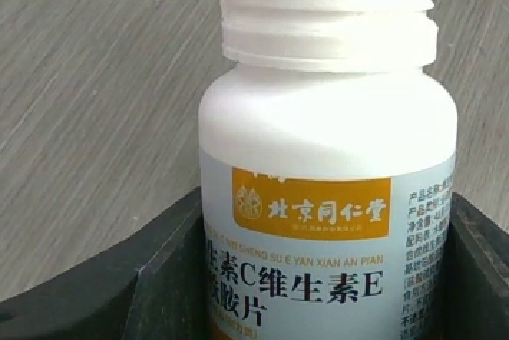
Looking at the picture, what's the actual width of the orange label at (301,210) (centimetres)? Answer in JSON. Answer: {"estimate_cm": 1.0}
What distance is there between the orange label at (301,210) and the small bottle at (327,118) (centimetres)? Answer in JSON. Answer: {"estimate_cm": 1.6}
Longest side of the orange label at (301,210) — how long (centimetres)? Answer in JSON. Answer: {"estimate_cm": 2.7}
